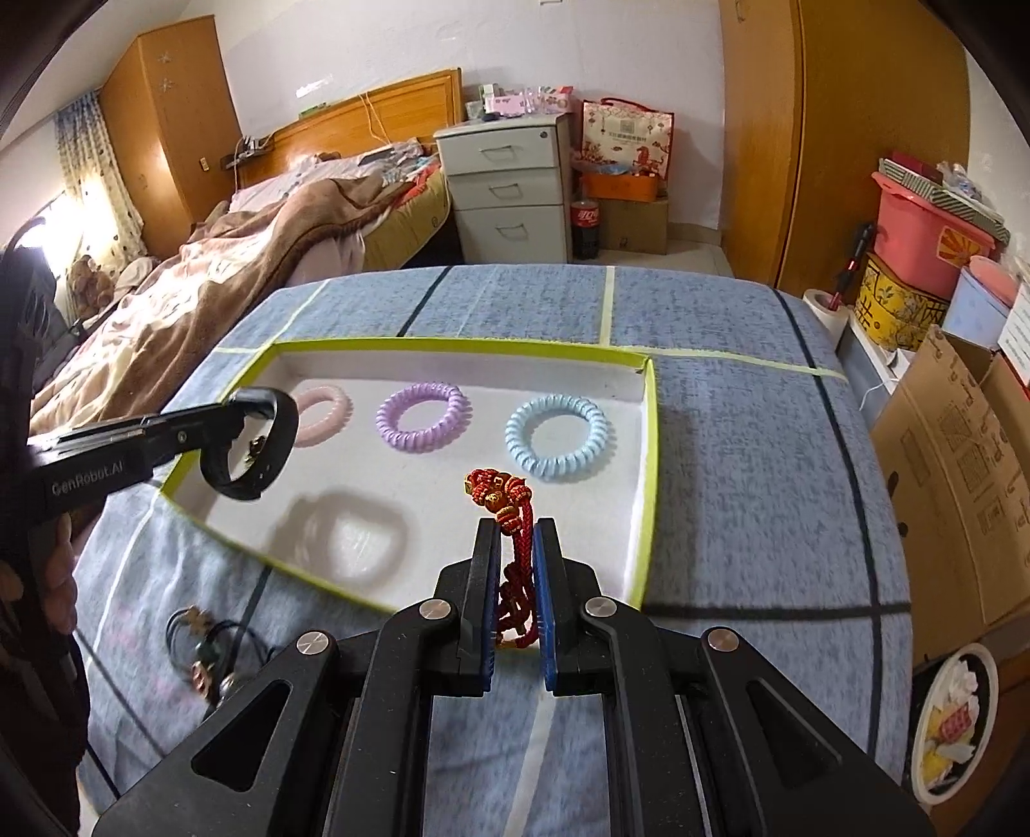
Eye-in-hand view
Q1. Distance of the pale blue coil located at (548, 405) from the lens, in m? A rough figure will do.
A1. Around 0.21 m

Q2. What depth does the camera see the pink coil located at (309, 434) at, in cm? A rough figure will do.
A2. Around 23 cm

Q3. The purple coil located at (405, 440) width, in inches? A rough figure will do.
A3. Around 2 in

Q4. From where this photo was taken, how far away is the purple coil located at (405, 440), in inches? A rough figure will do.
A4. Around 8 in

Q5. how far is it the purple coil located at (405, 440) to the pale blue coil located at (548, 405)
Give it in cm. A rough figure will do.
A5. Around 8 cm

